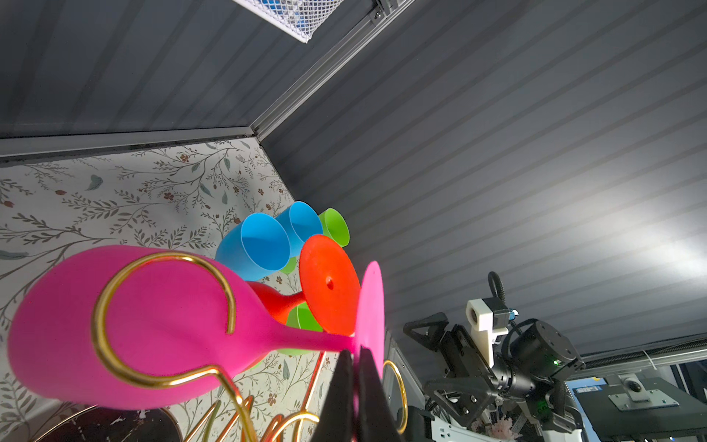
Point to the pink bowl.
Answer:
(160, 325)

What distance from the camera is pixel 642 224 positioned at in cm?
56.0

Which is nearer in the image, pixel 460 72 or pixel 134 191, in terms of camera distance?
pixel 134 191

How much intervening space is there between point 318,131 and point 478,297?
0.646m

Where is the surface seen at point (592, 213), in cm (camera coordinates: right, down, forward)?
(56.1, -1.7, 58.1)

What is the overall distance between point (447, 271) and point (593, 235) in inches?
13.55

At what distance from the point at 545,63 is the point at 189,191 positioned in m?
0.756

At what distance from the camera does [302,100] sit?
682 millimetres

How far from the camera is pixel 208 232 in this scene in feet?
1.511

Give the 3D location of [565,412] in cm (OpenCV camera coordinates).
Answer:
(31.5, 26.7, 36.9)

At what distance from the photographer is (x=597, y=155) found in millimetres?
543

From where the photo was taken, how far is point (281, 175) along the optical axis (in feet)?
2.584

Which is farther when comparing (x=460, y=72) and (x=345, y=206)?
(x=345, y=206)

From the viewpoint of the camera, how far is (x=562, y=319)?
681mm

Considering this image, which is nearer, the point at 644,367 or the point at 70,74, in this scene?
the point at 70,74

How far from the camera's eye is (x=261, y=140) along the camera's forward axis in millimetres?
760

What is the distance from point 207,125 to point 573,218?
894 millimetres

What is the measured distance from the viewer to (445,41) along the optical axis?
1.823 ft
